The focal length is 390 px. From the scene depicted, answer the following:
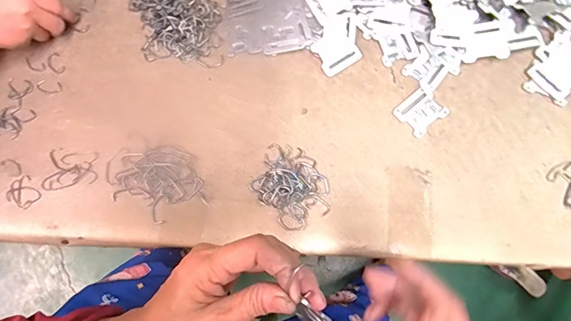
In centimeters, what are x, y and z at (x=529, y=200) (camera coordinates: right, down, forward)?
(26.7, 4.4, 42.3)

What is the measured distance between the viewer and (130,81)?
468mm

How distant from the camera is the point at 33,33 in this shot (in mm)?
438

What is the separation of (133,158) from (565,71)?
514 mm

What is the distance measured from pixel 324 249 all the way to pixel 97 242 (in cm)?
24.6

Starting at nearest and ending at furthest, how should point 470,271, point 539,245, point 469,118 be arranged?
point 539,245 < point 469,118 < point 470,271

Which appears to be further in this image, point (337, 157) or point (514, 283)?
point (514, 283)

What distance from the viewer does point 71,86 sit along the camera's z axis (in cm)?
46.5

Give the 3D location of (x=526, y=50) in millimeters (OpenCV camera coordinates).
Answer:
(292, -133, 471)

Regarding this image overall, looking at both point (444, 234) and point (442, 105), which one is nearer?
point (444, 234)

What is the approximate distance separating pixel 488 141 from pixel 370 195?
15.3cm

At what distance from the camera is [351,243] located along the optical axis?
41.1 cm

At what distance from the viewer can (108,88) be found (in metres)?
0.464

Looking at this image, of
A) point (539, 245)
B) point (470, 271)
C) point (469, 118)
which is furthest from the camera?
point (470, 271)

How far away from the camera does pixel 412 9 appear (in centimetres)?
47.7

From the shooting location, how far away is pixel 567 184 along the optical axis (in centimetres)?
42.8

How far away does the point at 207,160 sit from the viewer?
1.440ft

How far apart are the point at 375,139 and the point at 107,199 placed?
0.307 metres

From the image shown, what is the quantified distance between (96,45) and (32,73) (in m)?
0.081

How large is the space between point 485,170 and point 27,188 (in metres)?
0.509

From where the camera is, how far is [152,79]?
1.541 ft

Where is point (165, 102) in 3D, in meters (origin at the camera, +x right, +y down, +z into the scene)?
(-0.142, -0.069, 0.460)
